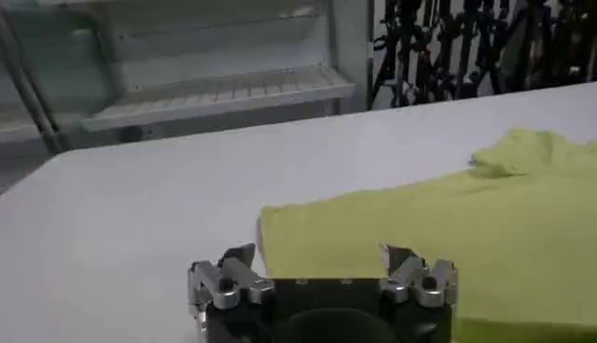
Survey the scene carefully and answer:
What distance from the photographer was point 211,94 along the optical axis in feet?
3.612

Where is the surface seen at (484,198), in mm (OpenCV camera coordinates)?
(204, 25, 337)

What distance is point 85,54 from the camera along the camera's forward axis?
1116 mm

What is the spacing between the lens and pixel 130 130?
1344 mm

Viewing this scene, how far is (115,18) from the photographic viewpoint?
46.52 inches

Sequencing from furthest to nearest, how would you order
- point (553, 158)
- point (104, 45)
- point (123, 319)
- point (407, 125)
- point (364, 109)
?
point (104, 45) > point (364, 109) > point (407, 125) > point (553, 158) > point (123, 319)

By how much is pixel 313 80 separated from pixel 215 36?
0.471m

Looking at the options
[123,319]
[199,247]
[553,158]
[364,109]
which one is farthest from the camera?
[364,109]

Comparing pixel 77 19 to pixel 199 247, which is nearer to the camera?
pixel 199 247

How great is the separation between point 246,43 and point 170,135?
53.1 cm

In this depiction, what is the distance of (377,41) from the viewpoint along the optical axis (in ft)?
4.276

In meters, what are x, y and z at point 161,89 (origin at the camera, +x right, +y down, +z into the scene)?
(-0.557, -0.347, 1.241)

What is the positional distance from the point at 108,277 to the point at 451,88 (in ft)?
4.285

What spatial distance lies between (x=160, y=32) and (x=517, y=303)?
4.600 ft

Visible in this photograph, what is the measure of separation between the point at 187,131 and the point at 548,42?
154.4 cm

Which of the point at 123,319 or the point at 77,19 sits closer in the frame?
the point at 123,319

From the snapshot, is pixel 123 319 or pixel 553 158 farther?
pixel 553 158

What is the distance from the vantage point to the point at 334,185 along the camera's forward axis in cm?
39.4

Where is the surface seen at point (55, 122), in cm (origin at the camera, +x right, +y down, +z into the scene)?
(-71.8, -15.6, 89.7)

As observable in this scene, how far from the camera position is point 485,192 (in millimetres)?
348

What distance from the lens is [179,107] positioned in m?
1.004

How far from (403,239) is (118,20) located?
1374mm

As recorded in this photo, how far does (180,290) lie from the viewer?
0.875 ft
